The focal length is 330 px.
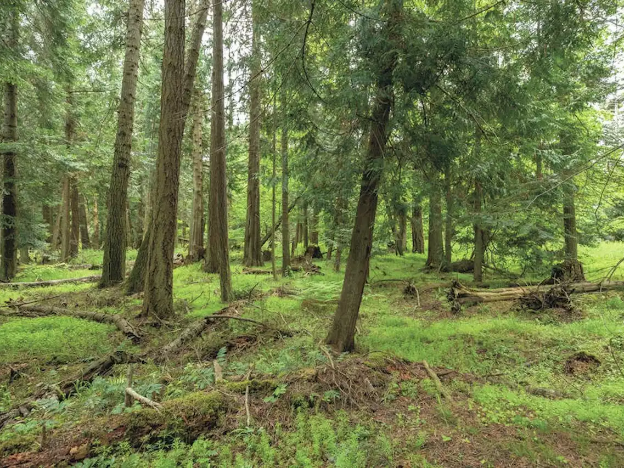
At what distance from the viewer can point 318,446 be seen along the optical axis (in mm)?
2900

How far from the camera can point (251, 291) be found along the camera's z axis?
890cm

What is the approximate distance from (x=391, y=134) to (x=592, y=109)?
327 inches

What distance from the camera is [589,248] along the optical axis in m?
16.8

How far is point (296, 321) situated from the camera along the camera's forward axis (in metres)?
7.16

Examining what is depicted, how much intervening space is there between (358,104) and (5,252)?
12992mm

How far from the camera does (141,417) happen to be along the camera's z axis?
3.00m

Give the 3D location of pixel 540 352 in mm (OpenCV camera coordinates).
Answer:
(3855, 1999, 5456)

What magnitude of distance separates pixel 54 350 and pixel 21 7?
6.08 meters

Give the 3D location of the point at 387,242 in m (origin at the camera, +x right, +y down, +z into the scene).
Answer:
(2.53, 0.29, 10.95)

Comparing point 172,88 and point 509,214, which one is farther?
point 172,88

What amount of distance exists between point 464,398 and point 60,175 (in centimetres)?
1543

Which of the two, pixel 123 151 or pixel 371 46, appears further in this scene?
pixel 123 151

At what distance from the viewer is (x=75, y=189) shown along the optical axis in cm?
1893

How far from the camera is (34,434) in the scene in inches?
113

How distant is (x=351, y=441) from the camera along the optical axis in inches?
116

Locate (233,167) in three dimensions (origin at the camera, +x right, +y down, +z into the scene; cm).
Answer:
(-401, -341, 1705)

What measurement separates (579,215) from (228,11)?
37.1 ft

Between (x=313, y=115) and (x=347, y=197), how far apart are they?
1453 millimetres

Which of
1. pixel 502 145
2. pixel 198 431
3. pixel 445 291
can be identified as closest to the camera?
pixel 198 431

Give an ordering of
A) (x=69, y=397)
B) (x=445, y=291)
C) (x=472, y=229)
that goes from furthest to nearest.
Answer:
(x=472, y=229) → (x=445, y=291) → (x=69, y=397)

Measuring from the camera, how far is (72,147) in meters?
11.5

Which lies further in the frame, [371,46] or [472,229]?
[472,229]
